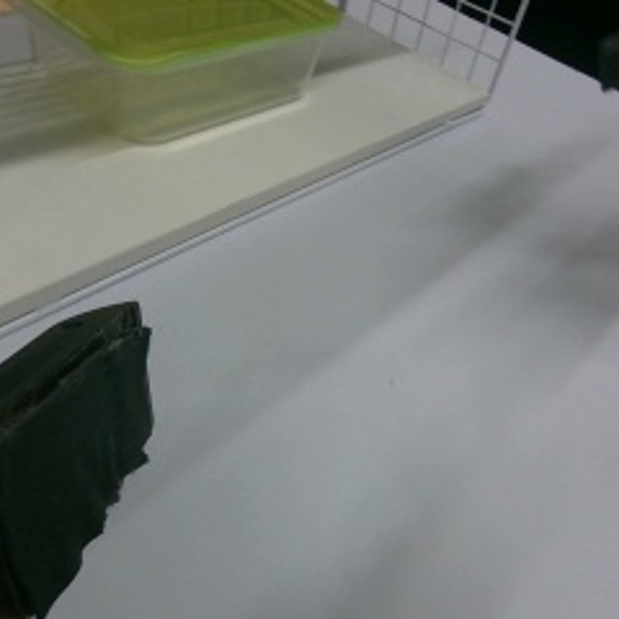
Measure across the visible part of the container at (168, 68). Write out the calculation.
Real size ≈ 14.3 cm
Opposite edges: (47, 70), (310, 70)
Size in the image = 310 − 47 = 263 px
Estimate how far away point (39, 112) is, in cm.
27.7
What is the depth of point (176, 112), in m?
0.277
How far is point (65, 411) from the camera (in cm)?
6.7
